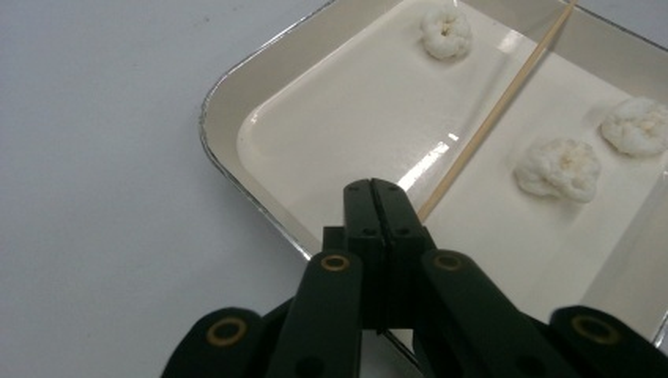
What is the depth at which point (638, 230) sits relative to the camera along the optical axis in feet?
0.38

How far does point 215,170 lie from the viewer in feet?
0.42

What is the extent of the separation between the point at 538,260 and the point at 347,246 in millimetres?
74

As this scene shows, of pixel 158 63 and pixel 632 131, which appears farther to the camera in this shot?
pixel 158 63

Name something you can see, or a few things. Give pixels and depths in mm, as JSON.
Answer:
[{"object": "skewer", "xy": [497, 114], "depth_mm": 138}, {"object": "tray", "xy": [260, 54], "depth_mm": 130}]

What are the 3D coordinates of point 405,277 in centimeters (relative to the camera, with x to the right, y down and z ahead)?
(1.6, 2.0, 7.5)

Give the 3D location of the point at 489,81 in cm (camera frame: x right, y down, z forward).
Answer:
(6.6, -4.6, 14.5)

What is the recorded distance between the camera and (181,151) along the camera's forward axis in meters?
0.13

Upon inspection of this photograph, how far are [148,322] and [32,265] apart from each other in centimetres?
4.7

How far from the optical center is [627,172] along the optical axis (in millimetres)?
126

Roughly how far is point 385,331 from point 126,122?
12.9 cm

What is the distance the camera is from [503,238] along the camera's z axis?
0.12 metres

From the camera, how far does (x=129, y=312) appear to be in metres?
0.11

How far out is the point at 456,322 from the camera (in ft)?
0.18

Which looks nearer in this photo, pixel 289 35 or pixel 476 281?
pixel 476 281

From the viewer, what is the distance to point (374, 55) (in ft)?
0.50

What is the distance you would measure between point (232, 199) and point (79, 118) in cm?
7.8

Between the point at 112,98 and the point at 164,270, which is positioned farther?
the point at 112,98
